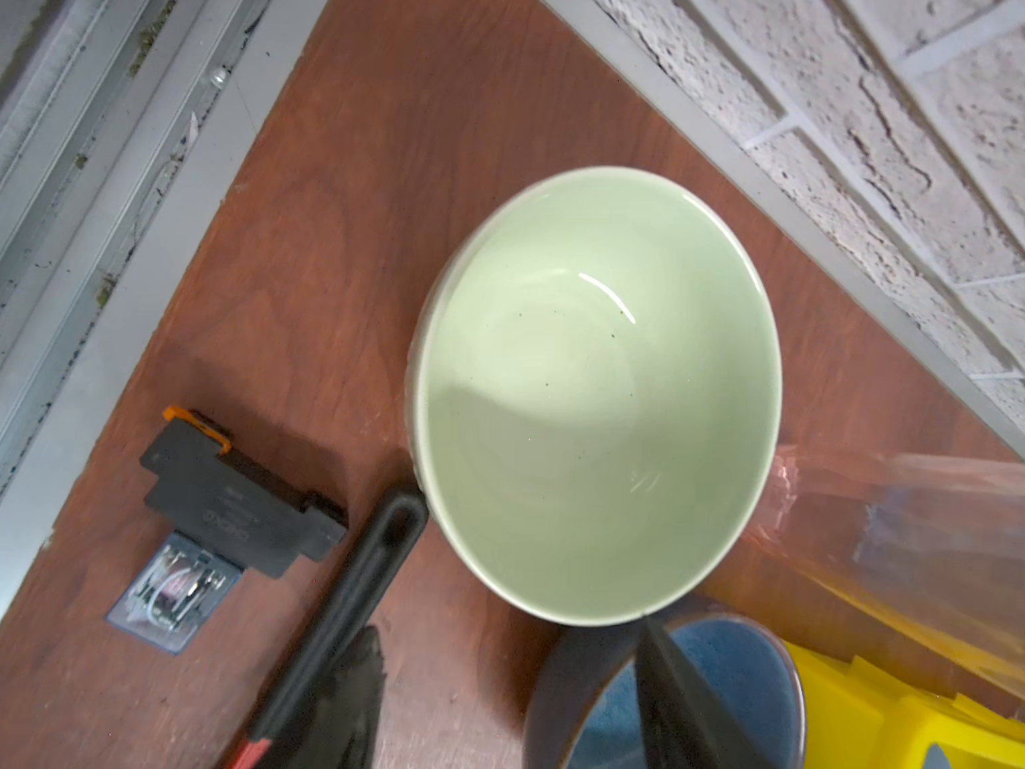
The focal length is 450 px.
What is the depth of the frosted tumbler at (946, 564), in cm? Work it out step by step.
Real size ~ 8.0 cm
Opposite edges: (909, 637), (998, 463)
Apparent size = sqrt((998 - 909)**2 + (637 - 463)**2) = 195 px
Distance from the camera = focal length * real size / apparent size = 450 * 8.0 / 195 = 18.5 cm
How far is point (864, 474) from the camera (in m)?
0.225
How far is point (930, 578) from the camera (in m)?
0.186
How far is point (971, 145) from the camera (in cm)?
22.7
